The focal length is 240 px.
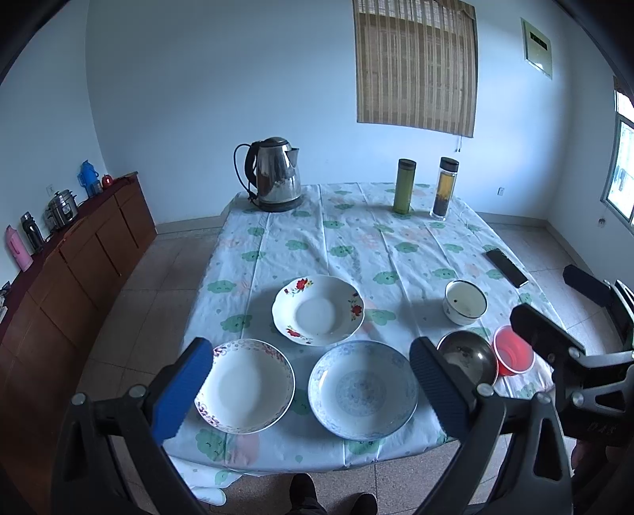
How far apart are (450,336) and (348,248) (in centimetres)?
36.1

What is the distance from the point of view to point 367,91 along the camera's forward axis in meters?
1.545

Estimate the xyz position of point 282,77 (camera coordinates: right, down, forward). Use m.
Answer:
(-0.218, -1.523, 1.450)

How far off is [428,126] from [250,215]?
189.7cm

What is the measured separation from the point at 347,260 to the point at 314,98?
1.672 metres

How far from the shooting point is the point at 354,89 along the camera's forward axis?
1.525 m

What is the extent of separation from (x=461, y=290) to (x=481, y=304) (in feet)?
0.200

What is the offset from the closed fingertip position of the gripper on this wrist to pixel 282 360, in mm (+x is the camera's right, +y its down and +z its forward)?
(-46, 114, 254)

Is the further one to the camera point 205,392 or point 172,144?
point 172,144

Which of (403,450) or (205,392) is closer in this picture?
(403,450)

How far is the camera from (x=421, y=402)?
0.328 m

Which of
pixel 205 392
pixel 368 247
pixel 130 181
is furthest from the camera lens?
pixel 130 181

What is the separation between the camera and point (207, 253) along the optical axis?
2002 mm

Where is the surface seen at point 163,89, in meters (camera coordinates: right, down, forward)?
(-1.277, -1.580, 1.369)

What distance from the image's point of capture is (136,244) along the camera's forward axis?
1.941 meters

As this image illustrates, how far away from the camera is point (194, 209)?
2218mm

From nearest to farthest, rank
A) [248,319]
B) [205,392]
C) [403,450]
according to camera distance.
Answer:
[403,450], [205,392], [248,319]

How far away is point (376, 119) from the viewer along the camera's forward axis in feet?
5.586

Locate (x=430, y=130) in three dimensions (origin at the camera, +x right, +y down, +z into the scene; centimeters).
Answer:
(108.3, -126.3, 171.6)

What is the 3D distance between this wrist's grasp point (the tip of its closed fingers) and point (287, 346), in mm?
322

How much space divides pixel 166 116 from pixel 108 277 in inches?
58.49

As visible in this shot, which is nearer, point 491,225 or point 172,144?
point 172,144

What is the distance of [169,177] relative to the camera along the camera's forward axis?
1.953 metres

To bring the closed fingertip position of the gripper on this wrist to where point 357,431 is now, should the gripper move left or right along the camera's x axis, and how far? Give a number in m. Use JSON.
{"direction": "right", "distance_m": 0.070}

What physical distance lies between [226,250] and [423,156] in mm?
2039

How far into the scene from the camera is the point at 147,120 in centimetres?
153.3

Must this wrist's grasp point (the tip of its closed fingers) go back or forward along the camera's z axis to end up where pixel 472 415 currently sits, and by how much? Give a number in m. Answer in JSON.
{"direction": "back", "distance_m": 0.073}
